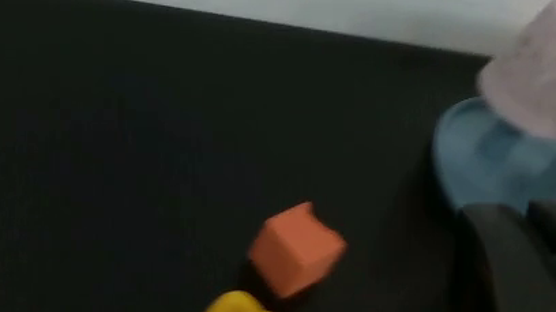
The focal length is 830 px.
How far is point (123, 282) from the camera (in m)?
0.50
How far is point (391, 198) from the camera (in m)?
0.62
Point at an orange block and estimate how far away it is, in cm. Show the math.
Pixel: (293, 254)
Edge pixels: (264, 277), (322, 223)
Apparent span = √((322 - 264)² + (277 - 223)²) = 79 px
True span ≈ 5.2 cm
Depth = focal length · true span / apparent span = 830 · 5.2 / 79 = 54.6 cm
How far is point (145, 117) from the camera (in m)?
0.61
